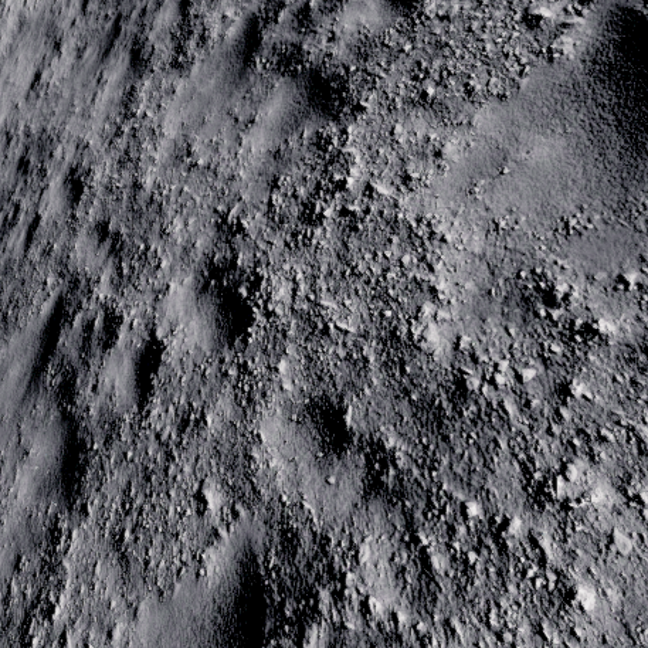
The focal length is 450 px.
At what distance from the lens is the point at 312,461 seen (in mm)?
2849

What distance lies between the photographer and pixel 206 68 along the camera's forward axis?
5.55m

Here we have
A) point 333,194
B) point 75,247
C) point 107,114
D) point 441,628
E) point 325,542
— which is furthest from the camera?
point 107,114

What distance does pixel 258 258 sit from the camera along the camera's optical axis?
3.80 m

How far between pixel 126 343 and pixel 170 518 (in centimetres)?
182

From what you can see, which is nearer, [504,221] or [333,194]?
[504,221]

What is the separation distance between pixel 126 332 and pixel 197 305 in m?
0.96

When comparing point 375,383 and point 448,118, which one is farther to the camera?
point 448,118

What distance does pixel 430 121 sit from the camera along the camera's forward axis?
341cm

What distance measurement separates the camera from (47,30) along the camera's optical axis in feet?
31.6

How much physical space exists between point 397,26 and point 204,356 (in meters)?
3.31

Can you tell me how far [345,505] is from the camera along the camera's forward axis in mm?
2641

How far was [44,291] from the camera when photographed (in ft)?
18.4

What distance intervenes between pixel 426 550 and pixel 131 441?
8.52 feet

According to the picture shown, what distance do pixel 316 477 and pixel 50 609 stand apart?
8.67 ft

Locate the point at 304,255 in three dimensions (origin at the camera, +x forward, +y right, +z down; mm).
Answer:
(3550, -163, -531)

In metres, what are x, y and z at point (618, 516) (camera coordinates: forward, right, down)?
(2.02, 1.27, 0.83)

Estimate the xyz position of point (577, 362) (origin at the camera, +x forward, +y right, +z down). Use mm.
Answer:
(2331, 1261, 192)

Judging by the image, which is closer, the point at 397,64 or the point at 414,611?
the point at 414,611

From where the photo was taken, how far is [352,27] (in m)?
4.34

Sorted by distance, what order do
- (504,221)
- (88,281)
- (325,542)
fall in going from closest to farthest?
(325,542) < (504,221) < (88,281)

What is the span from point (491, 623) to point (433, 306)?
1644 millimetres

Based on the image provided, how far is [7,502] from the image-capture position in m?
4.38
